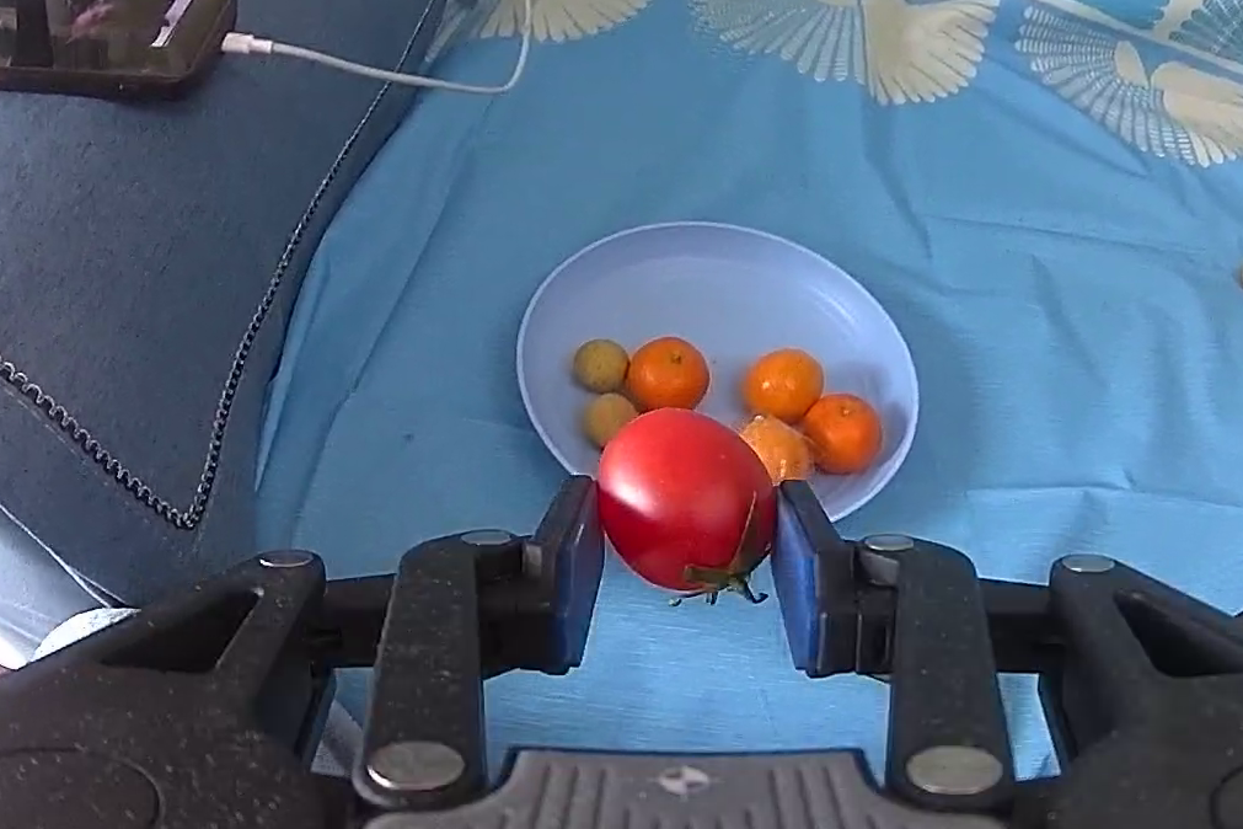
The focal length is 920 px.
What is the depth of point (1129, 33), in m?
0.731
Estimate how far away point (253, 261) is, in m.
0.399
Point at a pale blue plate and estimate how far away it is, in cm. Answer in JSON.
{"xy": [733, 292], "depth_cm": 50.2}
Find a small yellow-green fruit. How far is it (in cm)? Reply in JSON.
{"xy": [596, 364], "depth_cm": 43.6}
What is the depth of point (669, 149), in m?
0.594
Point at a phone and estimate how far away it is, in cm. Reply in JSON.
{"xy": [57, 36], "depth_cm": 32.7}
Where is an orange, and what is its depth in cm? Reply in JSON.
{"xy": [665, 375], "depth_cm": 42.8}
